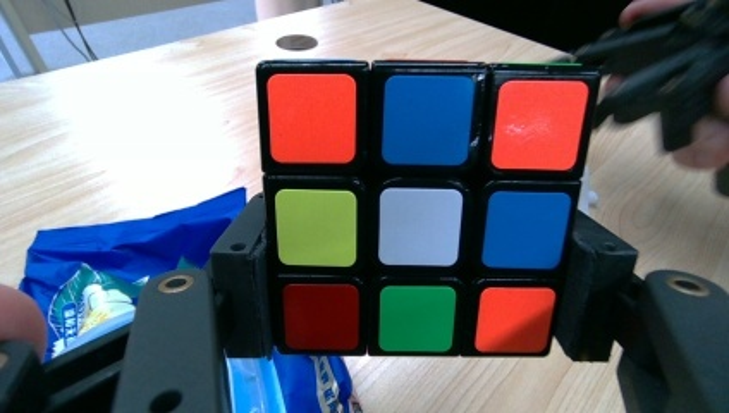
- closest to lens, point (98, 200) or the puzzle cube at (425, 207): puzzle cube at (425, 207)
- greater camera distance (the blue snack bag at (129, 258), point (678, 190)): point (678, 190)
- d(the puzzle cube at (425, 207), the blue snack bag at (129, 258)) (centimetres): 17.4
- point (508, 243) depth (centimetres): 7.7
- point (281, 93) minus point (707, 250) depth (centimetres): -17.1
